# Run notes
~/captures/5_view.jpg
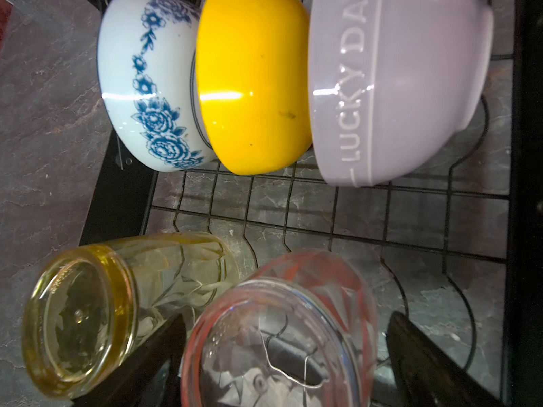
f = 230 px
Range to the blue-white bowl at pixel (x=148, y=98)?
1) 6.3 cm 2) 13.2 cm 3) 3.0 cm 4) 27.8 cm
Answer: 2
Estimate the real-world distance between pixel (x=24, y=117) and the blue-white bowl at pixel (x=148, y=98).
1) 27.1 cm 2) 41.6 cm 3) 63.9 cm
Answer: 2
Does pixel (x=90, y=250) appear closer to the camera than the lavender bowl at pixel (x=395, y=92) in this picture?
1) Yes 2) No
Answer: 2
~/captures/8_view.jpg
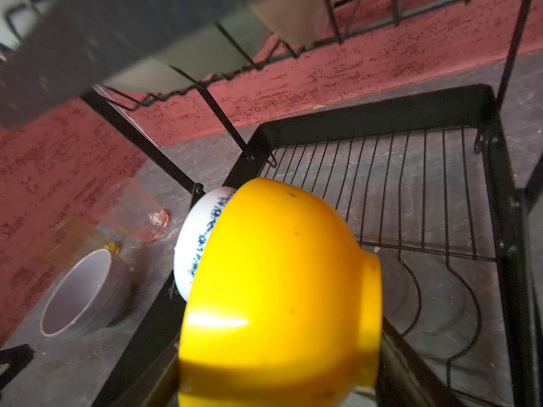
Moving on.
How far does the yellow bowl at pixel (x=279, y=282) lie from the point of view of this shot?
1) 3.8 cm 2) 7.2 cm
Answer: 2
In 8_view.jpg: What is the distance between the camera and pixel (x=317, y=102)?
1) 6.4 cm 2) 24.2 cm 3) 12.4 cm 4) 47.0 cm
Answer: 4
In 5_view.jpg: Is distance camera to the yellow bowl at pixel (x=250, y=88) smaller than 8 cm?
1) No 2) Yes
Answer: 1
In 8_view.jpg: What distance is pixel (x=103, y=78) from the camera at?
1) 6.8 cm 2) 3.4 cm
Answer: 1
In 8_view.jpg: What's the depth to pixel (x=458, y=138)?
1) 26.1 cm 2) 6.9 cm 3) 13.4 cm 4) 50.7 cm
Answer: 1
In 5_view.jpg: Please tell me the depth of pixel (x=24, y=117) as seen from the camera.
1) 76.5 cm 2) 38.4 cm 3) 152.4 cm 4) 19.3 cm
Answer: 2
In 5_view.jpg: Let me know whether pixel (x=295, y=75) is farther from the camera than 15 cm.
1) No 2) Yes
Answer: 1
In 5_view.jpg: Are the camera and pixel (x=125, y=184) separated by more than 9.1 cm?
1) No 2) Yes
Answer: 2
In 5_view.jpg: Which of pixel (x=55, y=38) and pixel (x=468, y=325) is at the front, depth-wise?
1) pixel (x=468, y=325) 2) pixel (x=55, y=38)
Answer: 1
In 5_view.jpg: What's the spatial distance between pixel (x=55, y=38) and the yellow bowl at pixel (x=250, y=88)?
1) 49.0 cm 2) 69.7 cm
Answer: 1
